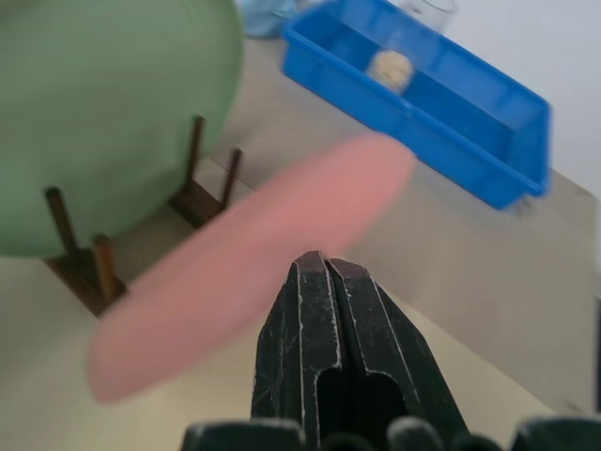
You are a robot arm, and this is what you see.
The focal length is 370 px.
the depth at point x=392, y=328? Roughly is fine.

0.07 metres

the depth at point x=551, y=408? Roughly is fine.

0.32 metres

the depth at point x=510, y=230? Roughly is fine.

0.45 metres

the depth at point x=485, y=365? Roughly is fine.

0.32 metres

